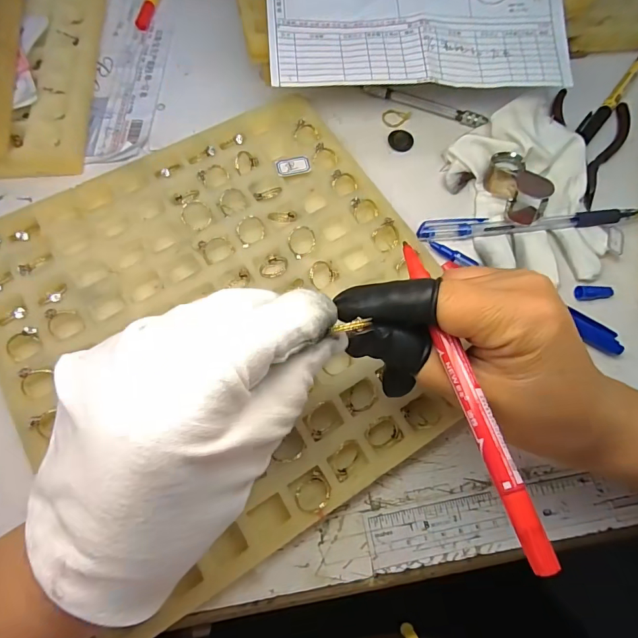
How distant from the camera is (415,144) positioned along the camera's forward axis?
0.317 metres

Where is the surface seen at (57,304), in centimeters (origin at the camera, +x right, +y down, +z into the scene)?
(-15.6, -0.9, 24.5)

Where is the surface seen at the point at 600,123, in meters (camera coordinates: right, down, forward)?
(0.226, -0.157, 0.319)

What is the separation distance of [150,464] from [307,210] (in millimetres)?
203

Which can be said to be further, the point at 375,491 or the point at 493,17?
the point at 493,17

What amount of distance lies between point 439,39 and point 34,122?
11.46 inches

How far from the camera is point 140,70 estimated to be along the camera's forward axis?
33.3 centimetres

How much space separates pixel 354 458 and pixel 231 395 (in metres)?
0.126

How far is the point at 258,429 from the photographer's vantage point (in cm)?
13.6

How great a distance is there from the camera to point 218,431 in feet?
0.399

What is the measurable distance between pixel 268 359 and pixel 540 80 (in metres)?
0.286

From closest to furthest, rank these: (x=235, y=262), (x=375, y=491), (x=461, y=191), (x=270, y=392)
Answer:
(x=270, y=392), (x=375, y=491), (x=235, y=262), (x=461, y=191)

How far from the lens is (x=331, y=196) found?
0.920 ft

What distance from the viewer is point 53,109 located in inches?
11.84

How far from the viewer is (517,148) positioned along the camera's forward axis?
28.4 cm

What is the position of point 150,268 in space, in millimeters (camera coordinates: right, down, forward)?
(-106, -32, 256)

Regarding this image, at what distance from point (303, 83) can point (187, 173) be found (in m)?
0.099

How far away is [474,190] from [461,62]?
0.282ft

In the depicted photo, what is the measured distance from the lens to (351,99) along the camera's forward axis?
0.327 m

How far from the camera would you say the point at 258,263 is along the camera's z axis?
263 mm

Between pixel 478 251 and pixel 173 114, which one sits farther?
pixel 173 114

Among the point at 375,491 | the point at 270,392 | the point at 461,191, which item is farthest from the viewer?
the point at 461,191

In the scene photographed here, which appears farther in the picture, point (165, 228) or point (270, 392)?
point (165, 228)
